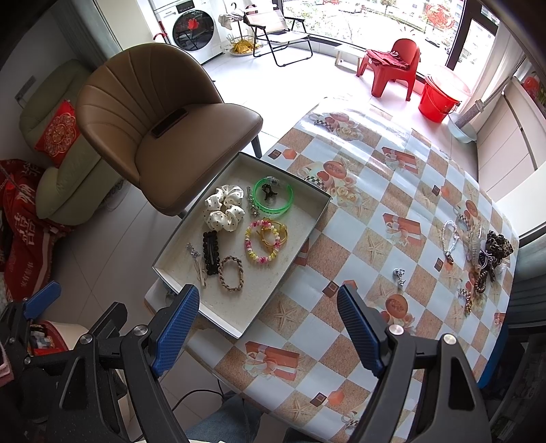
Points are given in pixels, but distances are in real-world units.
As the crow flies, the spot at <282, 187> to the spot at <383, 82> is 1533 mm.
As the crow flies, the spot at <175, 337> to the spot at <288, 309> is 280 mm.
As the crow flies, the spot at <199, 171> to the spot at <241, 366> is 542 mm.
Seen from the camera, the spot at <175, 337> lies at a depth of 85 mm.
